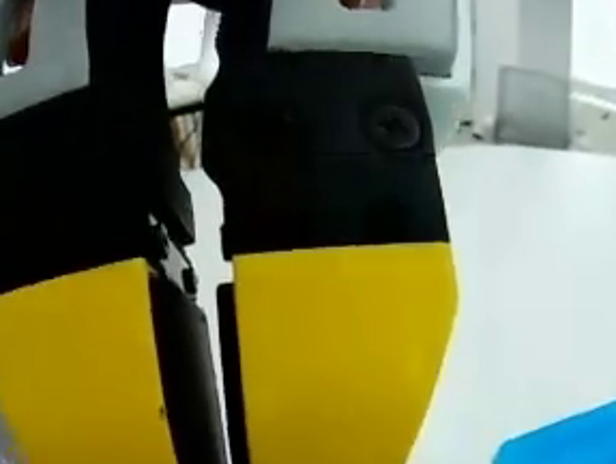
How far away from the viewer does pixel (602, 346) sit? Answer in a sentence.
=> That's 27.3 cm.
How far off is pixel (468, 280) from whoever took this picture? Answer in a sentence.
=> It's 35.2 cm away.
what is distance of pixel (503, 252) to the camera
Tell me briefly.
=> Looks like 40.1 cm.
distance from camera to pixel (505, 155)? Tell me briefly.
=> About 75.9 cm from the camera.
